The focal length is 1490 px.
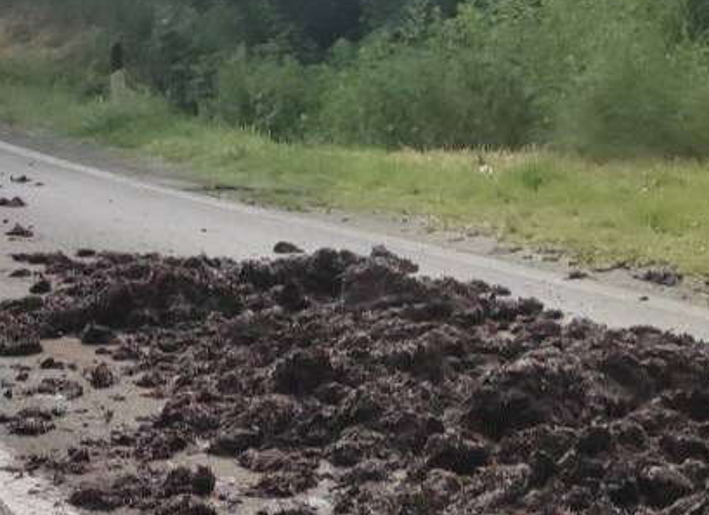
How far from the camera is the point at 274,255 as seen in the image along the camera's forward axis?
9.67 meters

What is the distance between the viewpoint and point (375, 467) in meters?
5.36

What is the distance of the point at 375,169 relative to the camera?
44.9ft

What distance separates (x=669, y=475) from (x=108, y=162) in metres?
11.7

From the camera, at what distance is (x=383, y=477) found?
5302 millimetres

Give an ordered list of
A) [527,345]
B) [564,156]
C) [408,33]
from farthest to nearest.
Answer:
[408,33]
[564,156]
[527,345]

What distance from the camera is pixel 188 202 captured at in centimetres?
1267

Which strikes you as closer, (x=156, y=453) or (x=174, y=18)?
(x=156, y=453)

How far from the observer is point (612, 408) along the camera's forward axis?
5626mm

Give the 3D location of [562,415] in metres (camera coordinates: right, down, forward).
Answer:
(0.77, 0.59, 5.58)

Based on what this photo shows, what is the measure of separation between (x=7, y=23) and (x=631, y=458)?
2948cm

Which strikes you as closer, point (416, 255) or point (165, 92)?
point (416, 255)

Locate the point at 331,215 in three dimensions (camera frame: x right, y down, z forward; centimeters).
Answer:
(-18, -33, 1178)

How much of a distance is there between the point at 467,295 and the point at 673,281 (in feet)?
4.92

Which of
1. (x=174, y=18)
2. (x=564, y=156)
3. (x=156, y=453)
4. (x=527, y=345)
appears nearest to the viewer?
(x=156, y=453)

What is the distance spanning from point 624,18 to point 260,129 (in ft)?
20.9

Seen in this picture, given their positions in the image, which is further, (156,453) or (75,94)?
(75,94)

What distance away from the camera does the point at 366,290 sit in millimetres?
7789

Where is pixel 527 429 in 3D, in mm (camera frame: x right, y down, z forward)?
(635, 629, 5488)

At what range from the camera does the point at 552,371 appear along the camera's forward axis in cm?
589

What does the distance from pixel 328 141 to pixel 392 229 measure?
736cm

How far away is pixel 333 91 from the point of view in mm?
19473

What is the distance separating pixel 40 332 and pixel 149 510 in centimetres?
282
